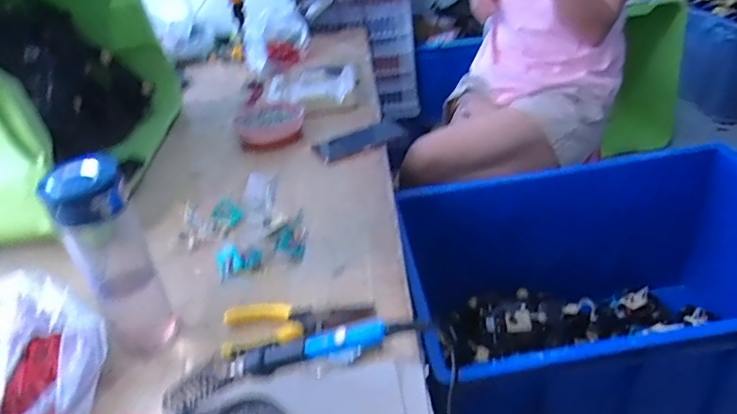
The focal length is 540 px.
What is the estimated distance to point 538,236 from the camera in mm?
1031

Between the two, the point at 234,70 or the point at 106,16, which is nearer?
the point at 106,16

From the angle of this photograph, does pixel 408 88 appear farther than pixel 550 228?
Yes

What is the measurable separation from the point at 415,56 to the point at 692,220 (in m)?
1.000

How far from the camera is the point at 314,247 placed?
70.0cm

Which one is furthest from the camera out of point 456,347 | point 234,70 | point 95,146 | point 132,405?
point 234,70

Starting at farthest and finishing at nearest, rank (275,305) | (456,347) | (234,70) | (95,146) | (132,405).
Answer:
(234,70) → (95,146) → (456,347) → (275,305) → (132,405)

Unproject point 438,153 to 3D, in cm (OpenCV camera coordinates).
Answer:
(15.5, -11.9, 119.4)

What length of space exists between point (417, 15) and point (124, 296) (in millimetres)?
1588

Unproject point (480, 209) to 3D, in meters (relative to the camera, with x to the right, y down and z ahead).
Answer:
(0.194, 0.004, 0.930)

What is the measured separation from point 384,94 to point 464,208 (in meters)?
0.985

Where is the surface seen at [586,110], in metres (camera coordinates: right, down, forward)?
(0.473, -0.210, 1.167)

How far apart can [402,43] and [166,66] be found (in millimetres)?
772

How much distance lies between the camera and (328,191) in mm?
811

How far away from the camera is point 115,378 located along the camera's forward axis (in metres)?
0.556

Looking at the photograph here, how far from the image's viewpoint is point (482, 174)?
4.050ft

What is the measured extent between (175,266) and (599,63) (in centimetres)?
97.1

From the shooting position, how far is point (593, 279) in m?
1.109

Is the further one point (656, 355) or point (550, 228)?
point (550, 228)

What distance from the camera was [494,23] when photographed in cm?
121.7

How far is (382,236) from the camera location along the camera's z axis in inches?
27.25

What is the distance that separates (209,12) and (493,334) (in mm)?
1150

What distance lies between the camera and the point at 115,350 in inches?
22.91
